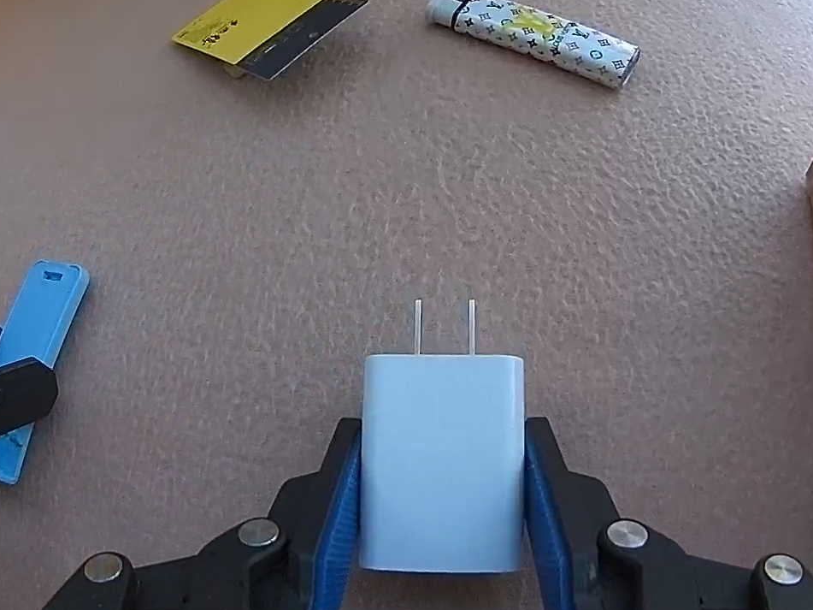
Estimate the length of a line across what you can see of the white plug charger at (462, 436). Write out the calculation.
Real size: about 3.3 cm
Endpoints: (362, 435), (524, 437)
Size in pixels = sqrt((524 - 362)^2 + (437 - 435)^2) = 162 px
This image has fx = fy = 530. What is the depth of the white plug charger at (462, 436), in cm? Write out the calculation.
Depth = focal length * real size / size in pixels = 530 * 3.3 / 162 = 10.8 cm
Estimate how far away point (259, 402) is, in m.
0.134
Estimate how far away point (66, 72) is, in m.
0.208
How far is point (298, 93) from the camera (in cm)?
17.9
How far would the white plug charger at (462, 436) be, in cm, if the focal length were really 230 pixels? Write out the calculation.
Depth = focal length * real size / size in pixels = 230 * 3.3 / 162 = 4.7 cm
